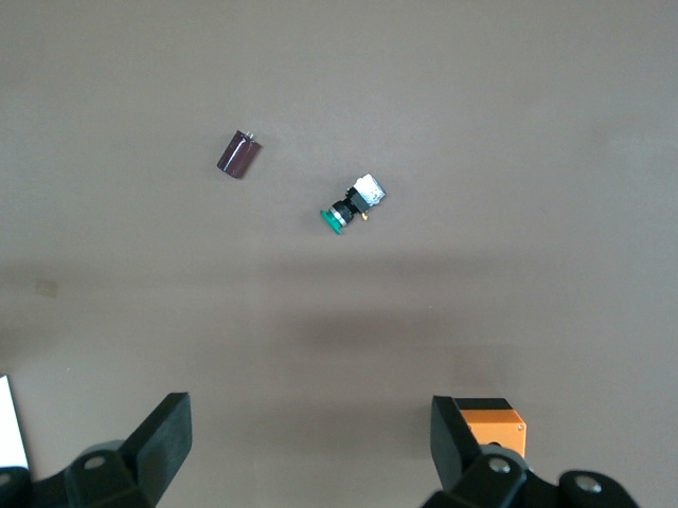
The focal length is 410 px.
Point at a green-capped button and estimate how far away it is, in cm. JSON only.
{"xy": [350, 205], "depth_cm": 49.7}
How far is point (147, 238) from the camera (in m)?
0.530
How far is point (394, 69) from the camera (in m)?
0.493
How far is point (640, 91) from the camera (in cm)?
49.2
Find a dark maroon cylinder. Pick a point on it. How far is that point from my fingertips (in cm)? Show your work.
Where the fingertips would meet: pixel (314, 404), depth ≈ 16.4 cm
Dark maroon cylinder: pixel (238, 155), depth ≈ 49.0 cm
Forward = object depth − fingertip depth = 49.0 − 16.4 = 32.6 cm
Right of the fingertips ≈ -11.2 cm
Down from the fingertips ≈ -18.0 cm
Straight-line distance = √(forward² + right² + down²) = √(32.6² + (-11.2)² + (-18.0)²) = 38.9 cm
